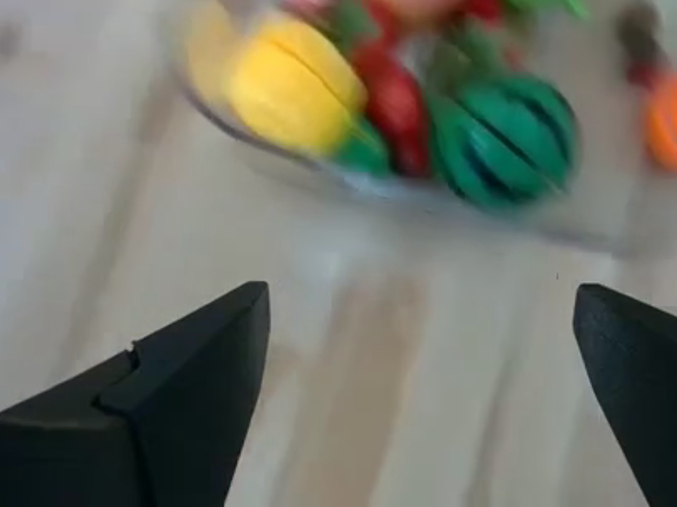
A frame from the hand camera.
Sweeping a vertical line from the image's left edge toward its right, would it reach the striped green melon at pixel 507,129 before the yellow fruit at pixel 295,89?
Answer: no
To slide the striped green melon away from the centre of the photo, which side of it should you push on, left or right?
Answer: left
